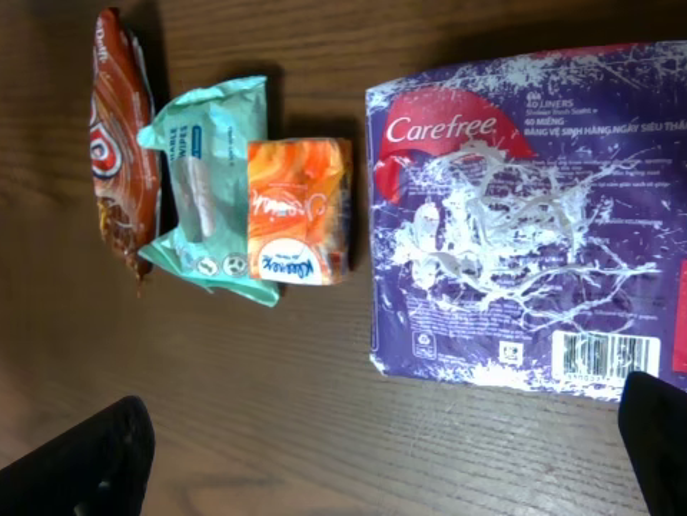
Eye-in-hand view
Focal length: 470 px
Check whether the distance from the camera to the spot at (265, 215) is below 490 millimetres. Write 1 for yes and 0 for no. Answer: 1
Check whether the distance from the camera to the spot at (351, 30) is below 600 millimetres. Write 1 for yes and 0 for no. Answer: 1
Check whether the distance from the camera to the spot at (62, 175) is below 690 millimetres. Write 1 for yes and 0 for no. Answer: 1
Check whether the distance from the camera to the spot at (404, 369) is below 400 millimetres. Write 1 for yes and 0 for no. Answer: 1
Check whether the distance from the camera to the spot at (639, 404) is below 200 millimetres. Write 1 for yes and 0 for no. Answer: 1
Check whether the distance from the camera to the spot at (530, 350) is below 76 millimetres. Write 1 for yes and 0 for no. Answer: 0
